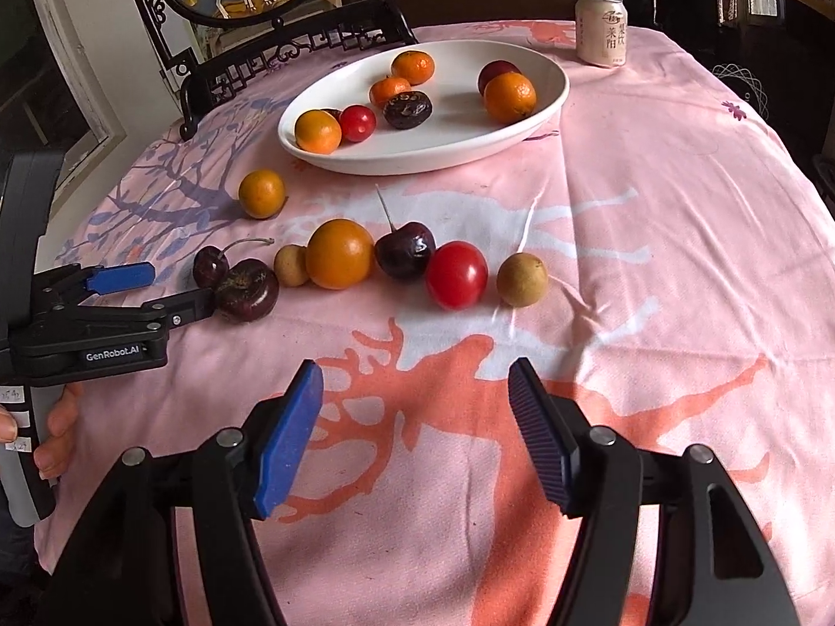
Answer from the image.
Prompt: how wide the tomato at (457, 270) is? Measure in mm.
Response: 28 mm

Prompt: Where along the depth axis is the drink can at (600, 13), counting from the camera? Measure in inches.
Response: 11.3 in

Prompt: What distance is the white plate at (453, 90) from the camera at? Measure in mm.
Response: 319 mm

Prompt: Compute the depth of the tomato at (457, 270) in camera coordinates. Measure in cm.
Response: 15.8 cm

